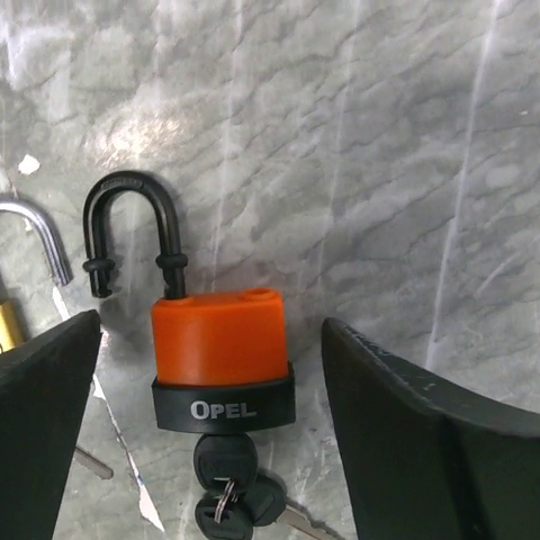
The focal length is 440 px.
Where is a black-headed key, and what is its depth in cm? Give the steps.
Location: (235, 516)
Opposite edges: (196, 518), (250, 518)
Apparent span = 250 - 196 = 54 px
Actual span ≈ 2.1 cm
Distance from the camera = focal length · actual span / apparent span = 440 · 2.1 / 54 = 17.1 cm
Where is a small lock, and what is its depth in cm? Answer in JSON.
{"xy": [225, 377], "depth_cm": 13.5}
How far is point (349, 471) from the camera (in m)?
0.115
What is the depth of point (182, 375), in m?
0.137
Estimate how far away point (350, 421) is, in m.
0.113
